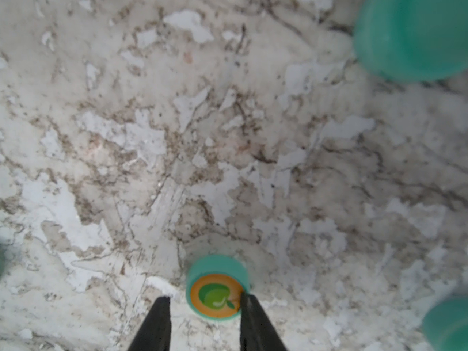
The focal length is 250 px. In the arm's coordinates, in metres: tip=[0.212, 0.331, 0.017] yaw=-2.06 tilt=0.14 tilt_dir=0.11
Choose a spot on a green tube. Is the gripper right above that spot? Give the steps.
Green tube: pixel (458, 10)
Where the gripper would land: (200, 306)
Gap right in the image ≈ 0.048 m
Gap up in the image ≈ 0.090 m
Image right, in the arm's axes = (cos(yaw), sin(yaw)) = (cos(-2.06), sin(-2.06)) = (-0.470, -0.883)
Image up, in the arm's axes = (-sin(yaw), cos(yaw)) = (0.883, -0.470)
Move = gap right · image right + gap up · image up = 0.048 · (-0.470, -0.883) + 0.090 · (0.883, -0.470) = (0.057, -0.085) m
Goal = tip + move = (0.212, 0.331) + (0.057, -0.085) = (0.269, 0.246) m
Distance to move = √(0.057² + (-0.085)²) = 0.102 m
Lined up (within 0.02 m)? 0.102 ≥ 0.02, so no
